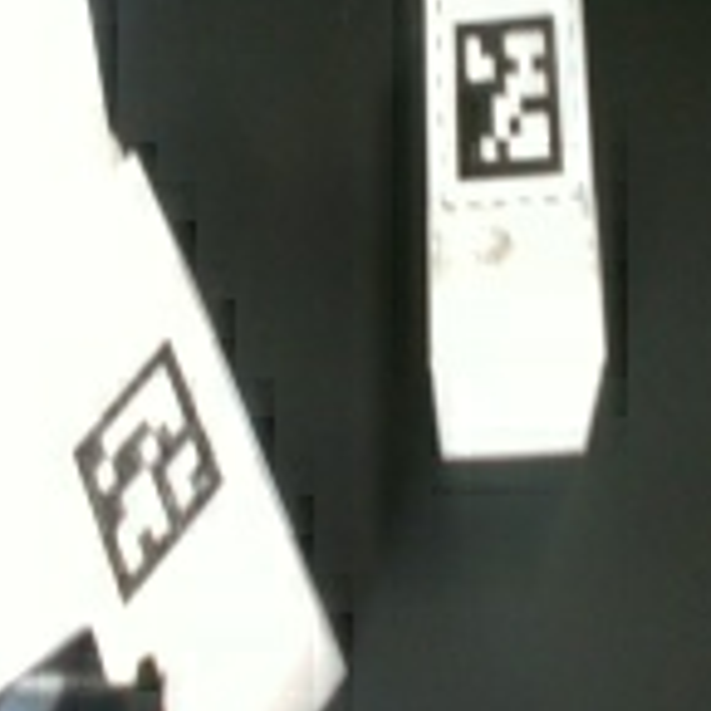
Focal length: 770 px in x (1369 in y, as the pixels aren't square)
Looking from the camera, how much further away is point (267, 365) than point (178, 453)?
3.6 cm

depth of point (546, 110)
14.1 cm

Along the viewing direction, how far away is point (590, 301)?
12.9 cm

In this picture, how far from the camera is point (12, 669)?
16.3 cm

distance camera point (355, 644)
15.5 cm

Estimate the distance between the camera and point (654, 129).
16.8 cm

